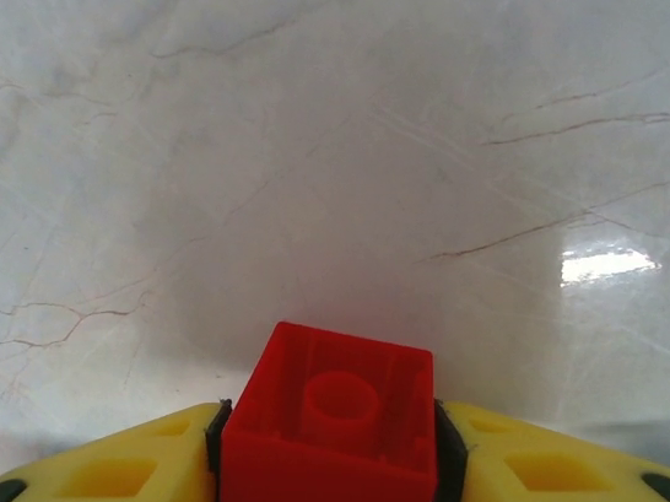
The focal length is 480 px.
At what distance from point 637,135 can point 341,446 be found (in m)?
0.066

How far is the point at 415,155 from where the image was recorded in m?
0.081

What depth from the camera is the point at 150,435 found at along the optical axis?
7.5cm

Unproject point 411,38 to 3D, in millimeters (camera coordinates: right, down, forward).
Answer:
(12, -33, 75)

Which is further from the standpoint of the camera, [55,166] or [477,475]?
[55,166]

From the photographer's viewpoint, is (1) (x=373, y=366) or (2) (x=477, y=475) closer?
(2) (x=477, y=475)

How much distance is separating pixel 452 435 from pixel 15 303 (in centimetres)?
10.0

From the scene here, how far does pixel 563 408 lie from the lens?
3.77 inches

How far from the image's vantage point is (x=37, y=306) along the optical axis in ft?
0.355

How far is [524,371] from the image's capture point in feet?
0.309

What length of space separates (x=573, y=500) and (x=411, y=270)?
0.142 feet

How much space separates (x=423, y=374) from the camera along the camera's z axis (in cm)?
8.7

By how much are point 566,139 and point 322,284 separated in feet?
0.161

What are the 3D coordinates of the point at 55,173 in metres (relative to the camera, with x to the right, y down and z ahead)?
(-0.056, -0.015, 0.094)

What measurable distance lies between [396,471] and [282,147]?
2.17 inches

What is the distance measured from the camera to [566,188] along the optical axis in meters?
0.080

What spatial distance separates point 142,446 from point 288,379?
2.6 centimetres

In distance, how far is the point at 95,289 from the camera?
0.339ft

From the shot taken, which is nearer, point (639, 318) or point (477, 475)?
point (477, 475)

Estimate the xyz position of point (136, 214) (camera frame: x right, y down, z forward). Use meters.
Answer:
(-0.039, -0.007, 0.095)

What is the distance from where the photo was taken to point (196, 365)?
107mm
